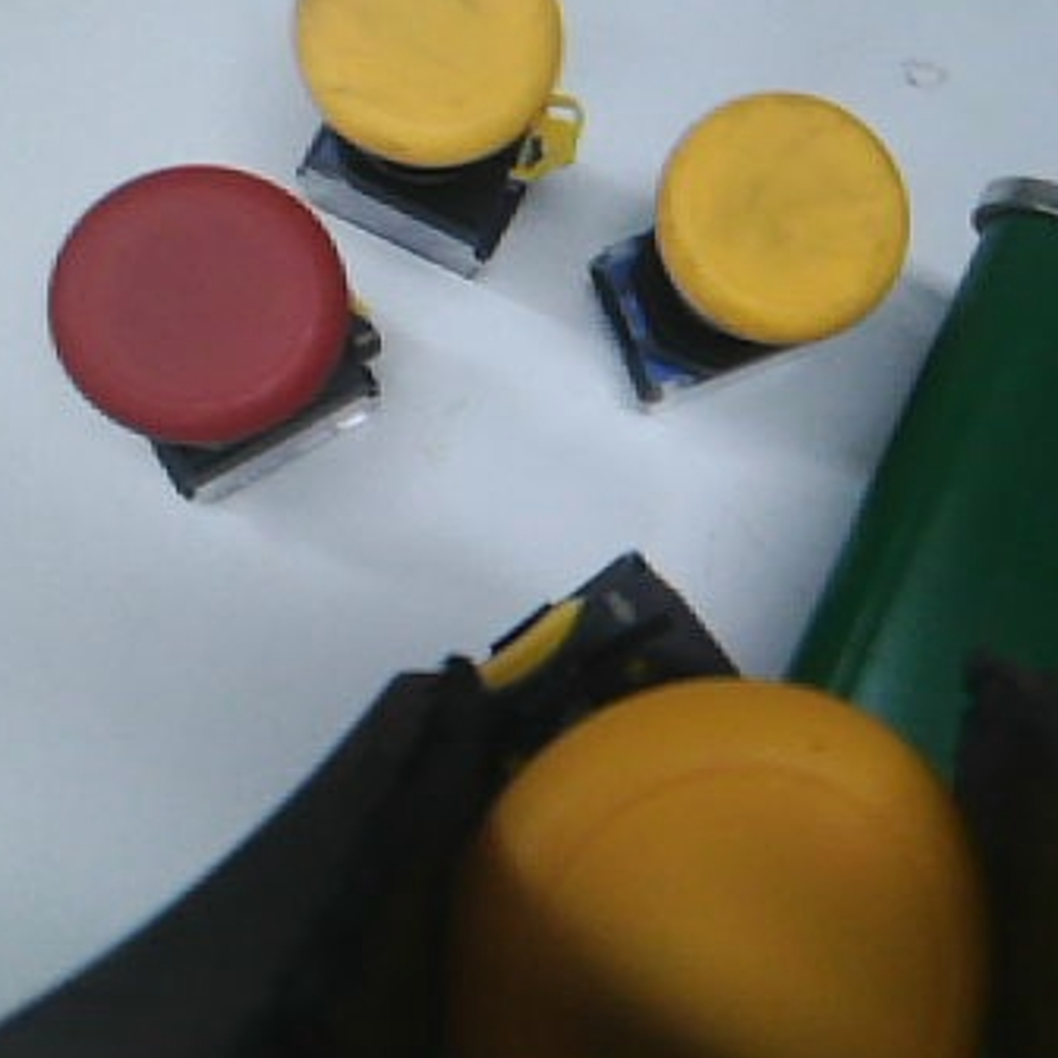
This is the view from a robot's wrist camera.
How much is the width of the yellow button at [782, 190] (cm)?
Approx. 3.7 centimetres
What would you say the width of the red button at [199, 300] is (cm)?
Approx. 3.8 centimetres
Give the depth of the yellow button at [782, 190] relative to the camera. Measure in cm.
Approx. 22.5 centimetres
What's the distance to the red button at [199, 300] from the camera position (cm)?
Approx. 20.8 centimetres
